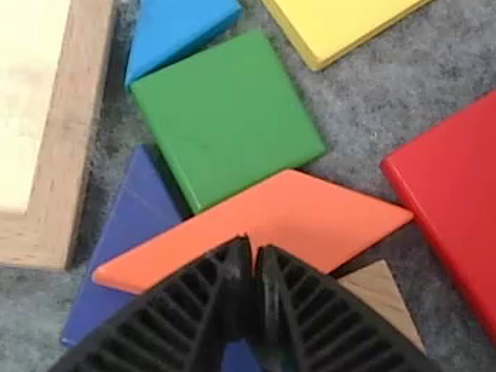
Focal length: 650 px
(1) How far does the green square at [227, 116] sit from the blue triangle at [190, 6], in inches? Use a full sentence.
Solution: The distance separating the blue triangle at [190, 6] and the green square at [227, 116] is roughly 1.1 inches.
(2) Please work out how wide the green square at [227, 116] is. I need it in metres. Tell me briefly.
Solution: Edge to edge, the green square at [227, 116] spans 0.034 metres.
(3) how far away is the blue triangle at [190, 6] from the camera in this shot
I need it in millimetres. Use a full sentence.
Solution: The range from the camera to the blue triangle at [190, 6] is 151 millimetres.
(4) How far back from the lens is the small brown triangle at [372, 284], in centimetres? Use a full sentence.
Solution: The estimated depth of the small brown triangle at [372, 284] from the camera is 14.1 centimetres.
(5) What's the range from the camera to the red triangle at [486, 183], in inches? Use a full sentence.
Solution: Along the camera's viewing axis, the red triangle at [486, 183] is 6.0 inches out.
